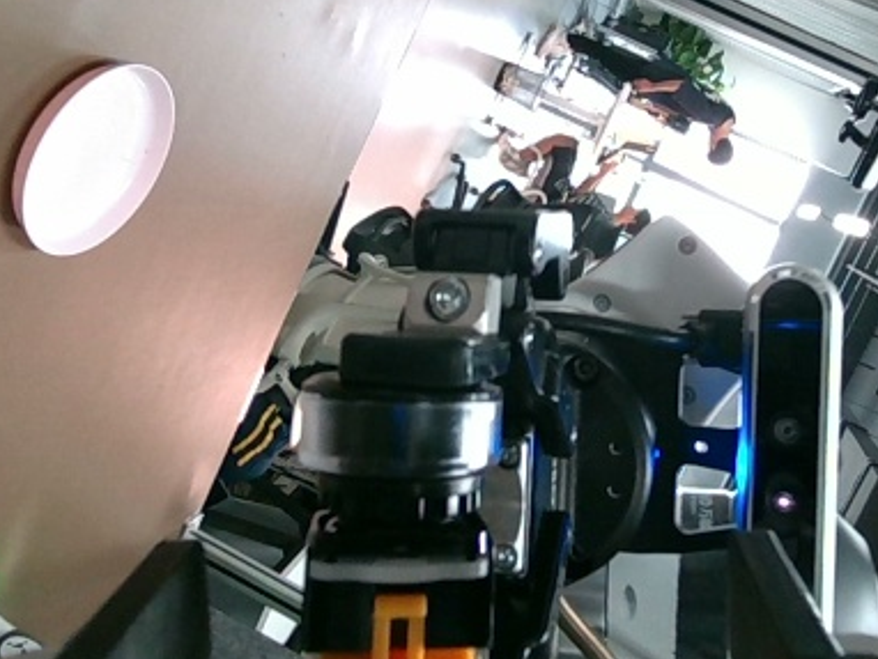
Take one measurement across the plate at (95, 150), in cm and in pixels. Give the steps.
Actual size ≈ 18.6 cm
Opposite edges: (38, 247), (146, 66)
Size in pixels = sqrt((146 - 38)^2 + (247 - 66)^2) = 211 px
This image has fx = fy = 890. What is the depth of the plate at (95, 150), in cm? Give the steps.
Depth = focal length * actual size / size in pixels = 890 * 18.6 / 211 = 78.5 cm
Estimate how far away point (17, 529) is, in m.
0.973
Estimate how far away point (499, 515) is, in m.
0.199
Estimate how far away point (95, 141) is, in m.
0.794
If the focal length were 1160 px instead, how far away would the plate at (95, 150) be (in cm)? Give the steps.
Depth = focal length * actual size / size in pixels = 1160 * 18.6 / 211 = 102.3 cm
